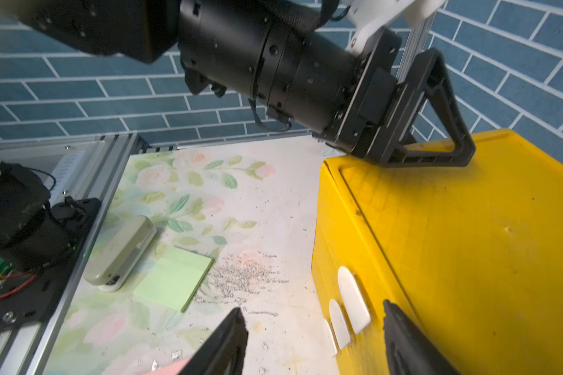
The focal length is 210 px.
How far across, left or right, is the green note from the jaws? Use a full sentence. The side-to-side move that centers the gripper on the green note is 0.207 m left.
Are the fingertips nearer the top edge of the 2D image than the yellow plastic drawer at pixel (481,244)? No.
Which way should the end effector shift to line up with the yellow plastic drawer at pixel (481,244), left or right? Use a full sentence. To grasp the yellow plastic drawer, the jaws have to slide right.
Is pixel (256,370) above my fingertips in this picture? No.
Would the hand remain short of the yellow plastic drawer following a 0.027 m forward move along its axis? Yes
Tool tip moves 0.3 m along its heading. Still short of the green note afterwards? No
